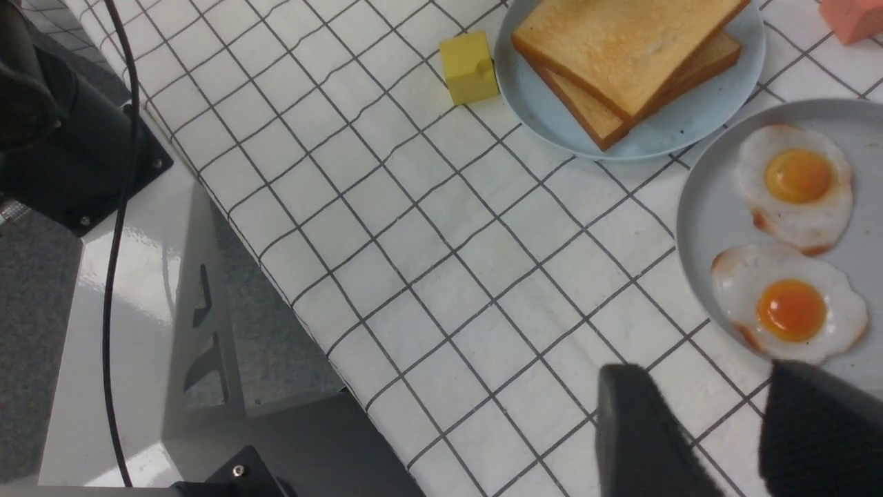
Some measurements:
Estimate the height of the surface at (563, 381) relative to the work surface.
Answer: 0 millimeters.
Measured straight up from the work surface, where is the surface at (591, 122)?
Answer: 18 millimeters.
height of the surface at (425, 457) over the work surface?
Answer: 0 millimeters.
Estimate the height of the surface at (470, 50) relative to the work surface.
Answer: 34 millimeters.
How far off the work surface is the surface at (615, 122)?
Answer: 17 millimeters.
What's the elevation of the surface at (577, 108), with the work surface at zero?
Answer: 18 millimeters.
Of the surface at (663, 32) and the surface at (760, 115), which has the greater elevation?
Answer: The surface at (663, 32).
